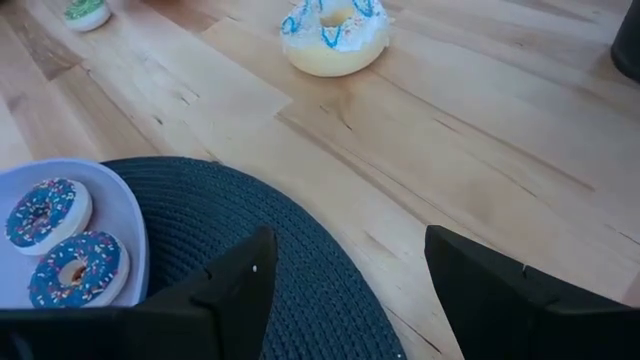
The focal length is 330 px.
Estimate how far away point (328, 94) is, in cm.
23.5
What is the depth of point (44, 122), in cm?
28.5
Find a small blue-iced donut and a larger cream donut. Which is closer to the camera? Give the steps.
Small blue-iced donut: pixel (78, 278), depth ≈ 17.0 cm
Larger cream donut: pixel (334, 30), depth ≈ 22.2 cm
Depths: 17.0 < 22.2
Closer: small blue-iced donut
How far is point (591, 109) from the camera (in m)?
0.188
